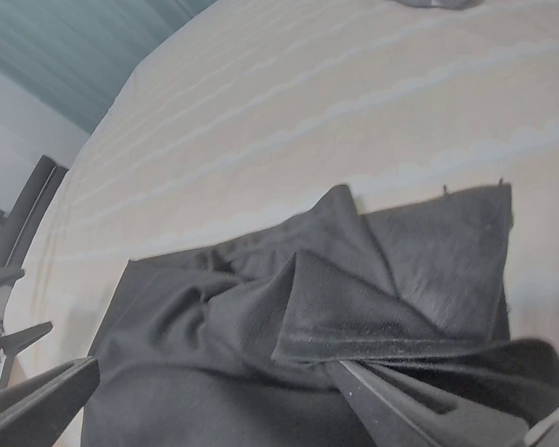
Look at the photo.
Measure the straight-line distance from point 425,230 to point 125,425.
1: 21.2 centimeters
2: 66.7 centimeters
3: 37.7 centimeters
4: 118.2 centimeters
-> 1
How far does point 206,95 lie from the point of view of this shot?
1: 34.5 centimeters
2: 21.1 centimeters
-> 1
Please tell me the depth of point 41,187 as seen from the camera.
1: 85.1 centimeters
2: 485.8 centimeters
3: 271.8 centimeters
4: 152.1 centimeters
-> 4
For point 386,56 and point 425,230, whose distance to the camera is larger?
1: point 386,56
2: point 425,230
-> 1
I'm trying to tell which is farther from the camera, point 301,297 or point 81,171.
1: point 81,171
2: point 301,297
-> 1
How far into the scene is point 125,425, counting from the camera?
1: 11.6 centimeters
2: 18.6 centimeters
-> 1
